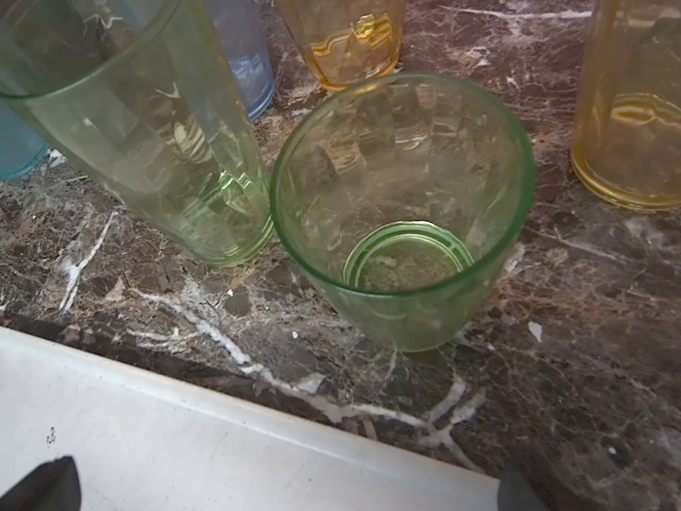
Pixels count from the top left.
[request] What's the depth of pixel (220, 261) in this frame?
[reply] Estimated at 24.2 cm.
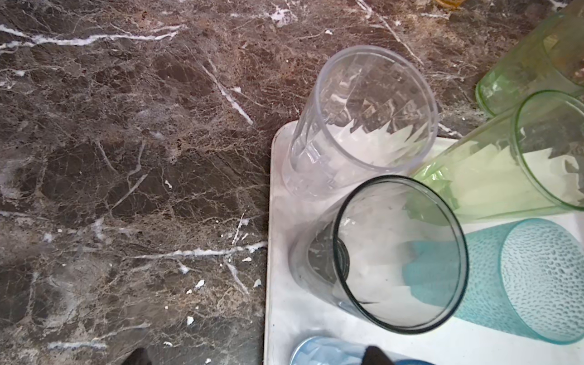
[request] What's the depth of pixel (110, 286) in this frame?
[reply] Estimated at 25.6 cm.
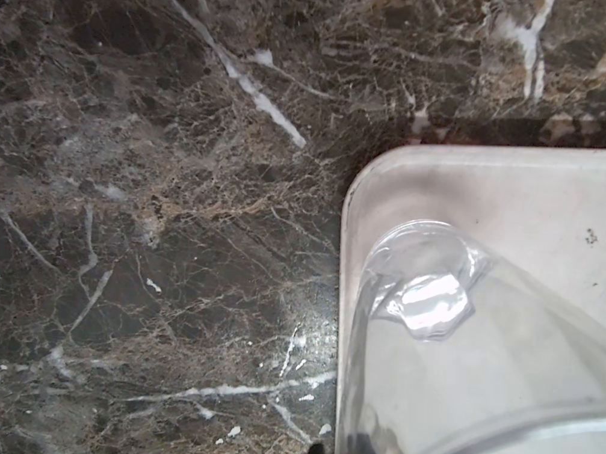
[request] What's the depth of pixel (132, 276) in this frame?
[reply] Estimated at 22.6 cm.
